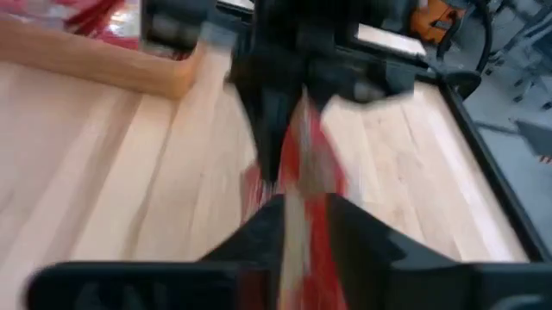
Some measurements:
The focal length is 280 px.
Query: Find the distance between the spot at (479, 180) and the spot at (523, 155).
a) 8552mm
b) 2241mm
c) 4378mm
d) 1147mm
Result: b) 2241mm
Query: If I'm looking through this camera, how far away is the spot at (487, 205)?
a) 760mm
b) 2603mm
c) 411mm
d) 1407mm
Result: c) 411mm
Query: the depth at the spot at (452, 177)?
a) 426mm
b) 749mm
Result: a) 426mm
